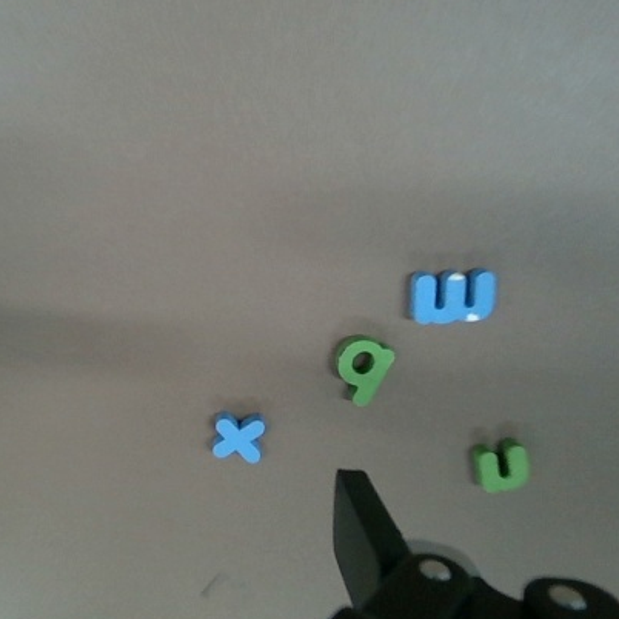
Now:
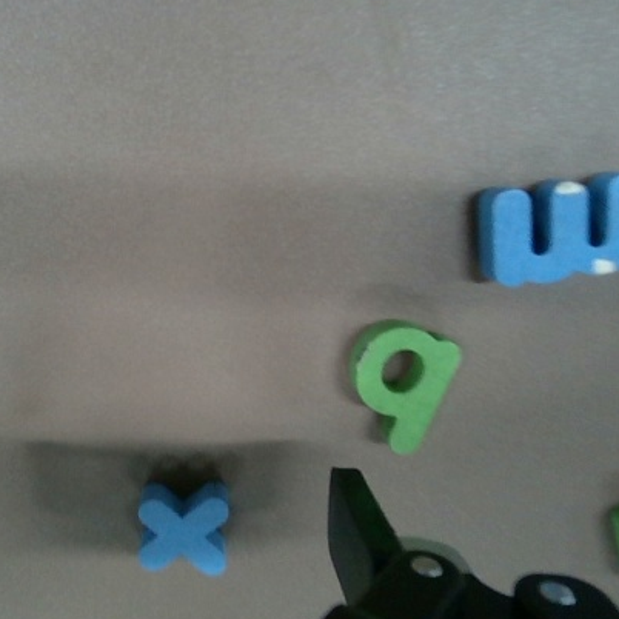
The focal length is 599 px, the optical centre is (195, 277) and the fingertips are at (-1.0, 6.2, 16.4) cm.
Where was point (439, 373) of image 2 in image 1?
[382, 365]
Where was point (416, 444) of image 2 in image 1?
[367, 402]
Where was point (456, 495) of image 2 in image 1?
[388, 432]
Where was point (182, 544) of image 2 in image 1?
[237, 445]
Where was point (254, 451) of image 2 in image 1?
[279, 399]
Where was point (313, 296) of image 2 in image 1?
[318, 318]
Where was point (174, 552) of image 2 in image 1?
[232, 448]
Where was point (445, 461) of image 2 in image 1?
[383, 413]
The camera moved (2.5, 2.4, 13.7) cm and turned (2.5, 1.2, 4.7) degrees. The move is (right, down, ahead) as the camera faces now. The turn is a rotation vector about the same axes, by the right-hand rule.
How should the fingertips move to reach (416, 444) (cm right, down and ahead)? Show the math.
Match in image 1: (367, 402)
Lens distortion: too large to triangulate
Depth by eye ≈ 15.5 cm
Right of the camera = (x - centre x) × depth / focal length = (416 - 195) × 15.5 / 599 = 5.7 cm
Down from the camera = (y - centre y) × depth / focal length = (444 - 277) × 15.5 / 599 = 4.3 cm
Offset = (right, down, depth) - fingertips = (5.7, 4.3, 15.5) - (-1.0, 6.2, 16.4) = (6.7, -1.9, -0.9) cm
Between the fingers? no
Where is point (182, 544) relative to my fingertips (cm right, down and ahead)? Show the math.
Match in image 1: (237, 445)
Lens distortion: small
With the camera's turn undone = (237, 445) rotated by (-2.5, -1.2, -4.7) degrees = (240, 470)
Disparity in y = 470 - 544 = -74 px
Pixels from centre = 470 - 277 = 193 px
Depth = (focal length × move down - pixels from centre × move ahead) / disparity = (599 × 2.4 - 193 × 13.7) / (-74) = (1437.6 - 2644.1) / (-74) = -1206.5 / (-74) = 16.3 cm
Right of the camera = (x - centre x) × depth / focal length = (182 - 195) × 16.3 / 599 = -0.4 cm
Down from the camera = (y - centre y) × depth / focal length = (544 - 277) × 16.3 / 599 = 7.3 cm
Offset = (right, down, depth) - fingertips = (-0.4, 7.3, 16.3) - (-1.0, 6.2, 16.4) = (0.6, 1.1, -0.1) cm
Between the fingers? maybe
